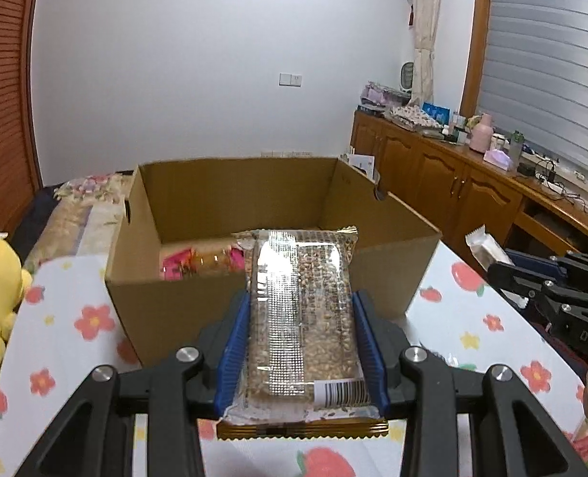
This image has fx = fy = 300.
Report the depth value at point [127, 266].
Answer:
about 0.7 ft
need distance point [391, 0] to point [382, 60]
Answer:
about 1.9 ft
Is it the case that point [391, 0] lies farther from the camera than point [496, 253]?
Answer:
yes
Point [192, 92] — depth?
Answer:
about 5.6 ft
